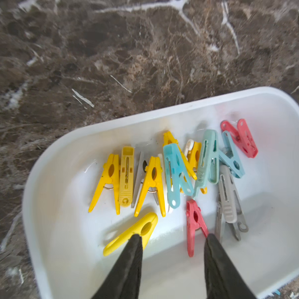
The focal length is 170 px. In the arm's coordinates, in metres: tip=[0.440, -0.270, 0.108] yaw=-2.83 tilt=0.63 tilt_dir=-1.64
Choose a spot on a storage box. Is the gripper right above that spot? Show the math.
Storage box: pixel (279, 206)
Where the gripper would land: (151, 210)
Offset right in the image ~ 0.159 m
Offset up in the image ~ -0.003 m
Image right, in the arm's axes = (cos(yaw), sin(yaw)) = (cos(-2.83), sin(-2.83)) = (-0.952, -0.307)
Image up, in the arm's axes = (-sin(yaw), cos(yaw)) = (0.307, -0.952)
Move = offset right * image right + offset up * image up = 0.159 * (-0.952, -0.307) + (-0.003) * (0.307, -0.952) = (-0.152, -0.046) m
New position = tip + move = (0.440, -0.270) + (-0.152, -0.046) = (0.288, -0.316) m
Distance to move = sqrt((-0.152)**2 + (-0.046)**2) = 0.159 m
Lined up (within 0.02 m)? 0.159 >= 0.02, so no
